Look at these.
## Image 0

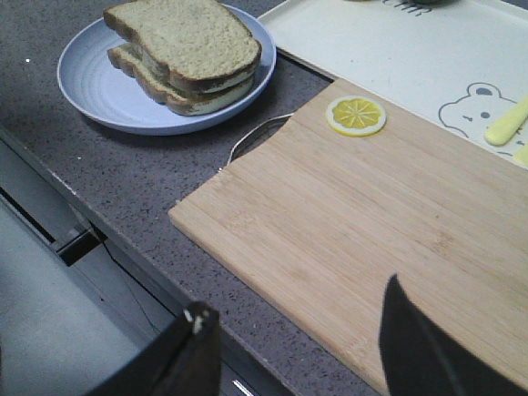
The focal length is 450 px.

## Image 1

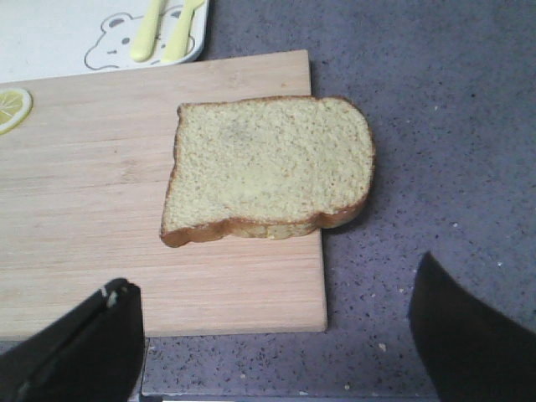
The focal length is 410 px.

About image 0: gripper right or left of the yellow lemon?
Left.
